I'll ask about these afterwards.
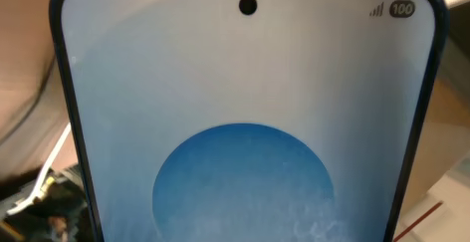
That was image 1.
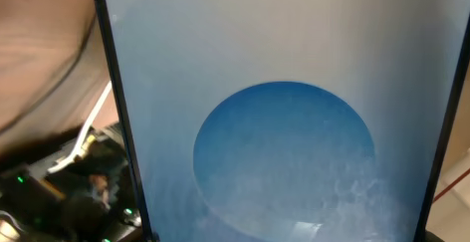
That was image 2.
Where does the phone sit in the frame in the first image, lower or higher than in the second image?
lower
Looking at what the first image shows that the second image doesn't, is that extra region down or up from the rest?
up
